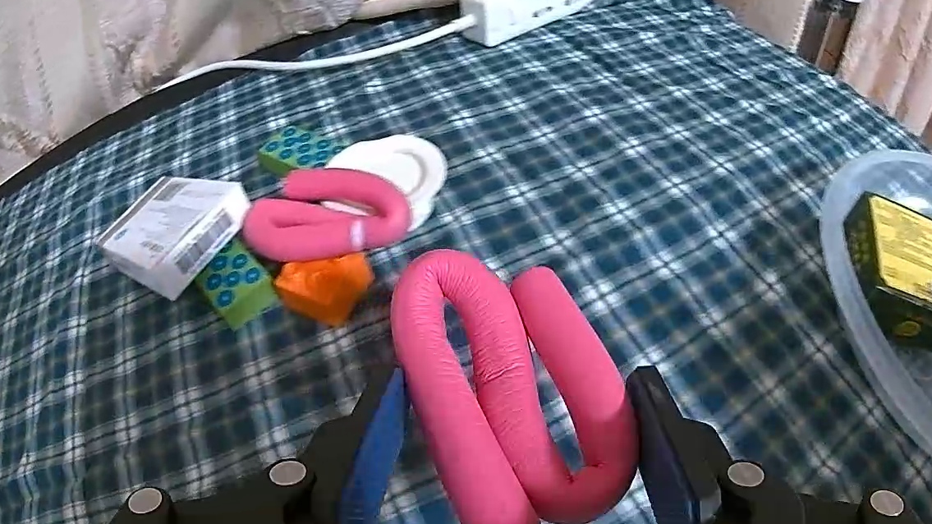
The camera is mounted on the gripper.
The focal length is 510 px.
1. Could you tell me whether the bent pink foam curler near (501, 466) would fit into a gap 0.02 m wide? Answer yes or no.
No.
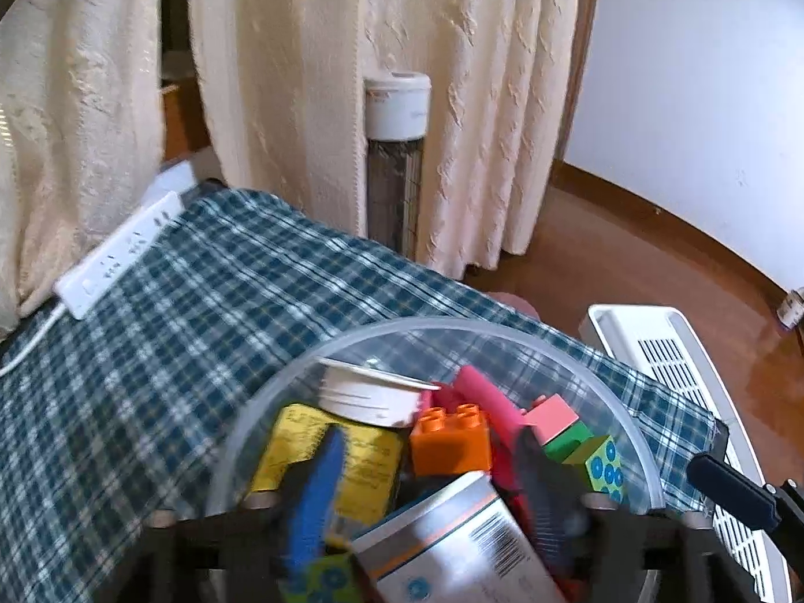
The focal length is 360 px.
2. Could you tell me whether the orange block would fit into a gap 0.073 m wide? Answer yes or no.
Yes.
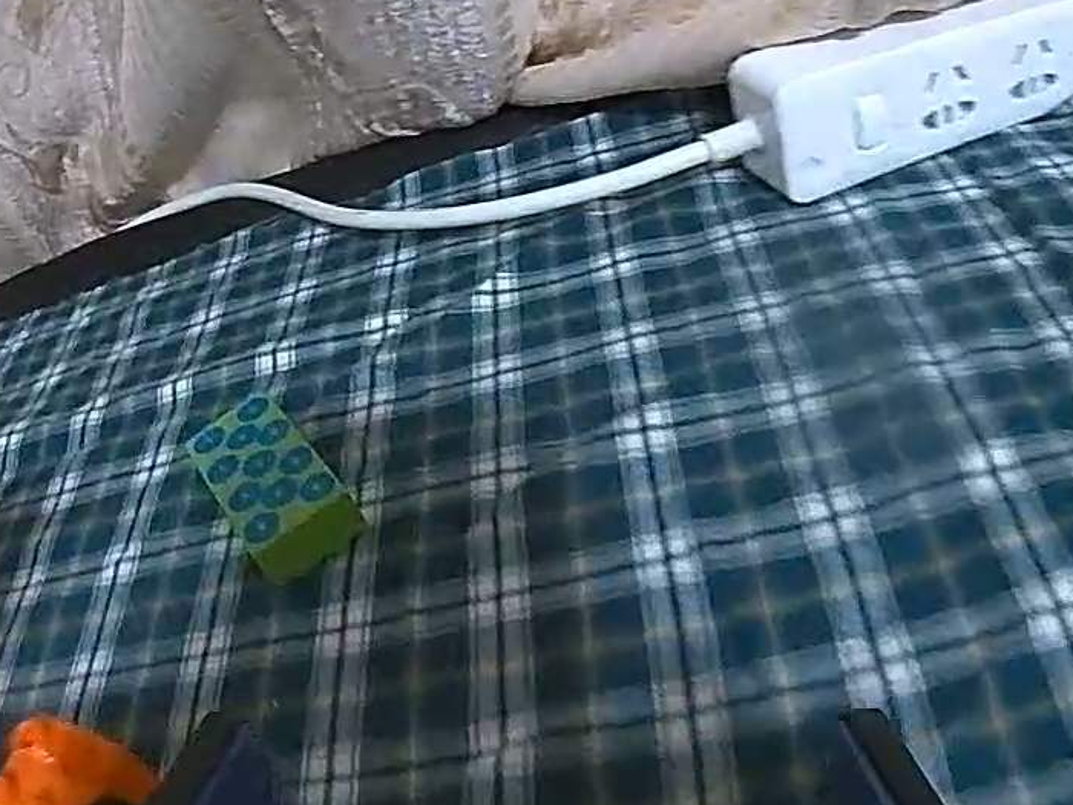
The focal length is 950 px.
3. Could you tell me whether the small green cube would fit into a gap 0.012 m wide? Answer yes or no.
No.
